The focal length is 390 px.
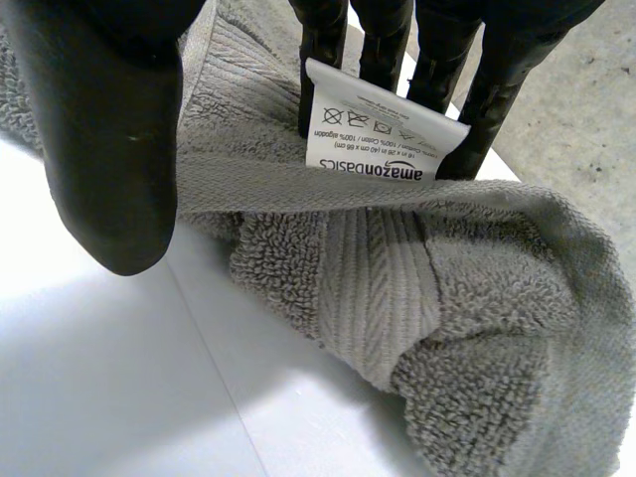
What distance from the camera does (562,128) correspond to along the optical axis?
20.23 inches

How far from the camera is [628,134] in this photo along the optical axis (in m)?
0.471

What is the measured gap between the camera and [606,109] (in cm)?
48.2

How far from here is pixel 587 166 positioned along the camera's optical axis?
0.501 m

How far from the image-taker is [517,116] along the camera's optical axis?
1.796 feet

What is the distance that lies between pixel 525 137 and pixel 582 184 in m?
0.097

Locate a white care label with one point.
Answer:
(383, 139)

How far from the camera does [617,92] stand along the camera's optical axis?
0.472m

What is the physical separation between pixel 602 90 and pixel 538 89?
0.073 m

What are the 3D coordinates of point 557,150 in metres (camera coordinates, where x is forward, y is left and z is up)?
(0.520, -0.326, 0.114)

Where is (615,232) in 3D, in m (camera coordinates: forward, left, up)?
(0.490, -0.381, 0.004)

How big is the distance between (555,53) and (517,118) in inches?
3.54

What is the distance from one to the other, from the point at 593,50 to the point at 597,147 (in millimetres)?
120

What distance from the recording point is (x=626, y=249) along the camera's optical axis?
48.5 centimetres

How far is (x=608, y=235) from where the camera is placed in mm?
495
